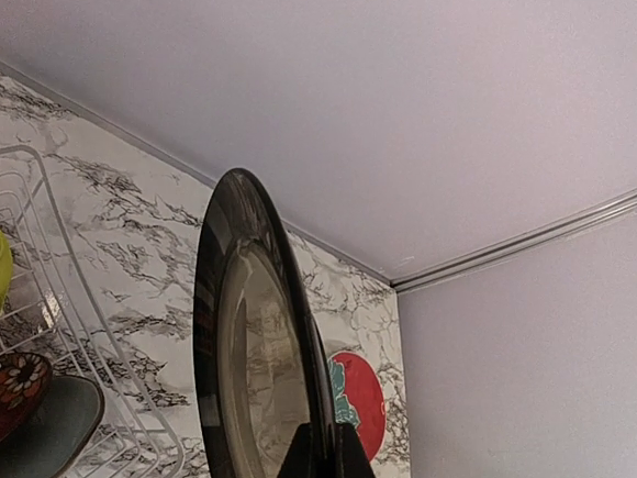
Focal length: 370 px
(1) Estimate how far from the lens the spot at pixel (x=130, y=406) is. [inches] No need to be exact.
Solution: Roughly 13 in.
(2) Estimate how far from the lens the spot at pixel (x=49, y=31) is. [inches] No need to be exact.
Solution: Roughly 12 in.
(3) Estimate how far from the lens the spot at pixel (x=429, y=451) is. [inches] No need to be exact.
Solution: Roughly 29 in.
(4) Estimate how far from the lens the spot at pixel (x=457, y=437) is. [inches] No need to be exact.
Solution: Roughly 28 in.
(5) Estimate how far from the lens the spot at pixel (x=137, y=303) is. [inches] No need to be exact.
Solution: Roughly 16 in.
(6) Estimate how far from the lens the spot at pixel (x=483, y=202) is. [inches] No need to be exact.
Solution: Roughly 26 in.
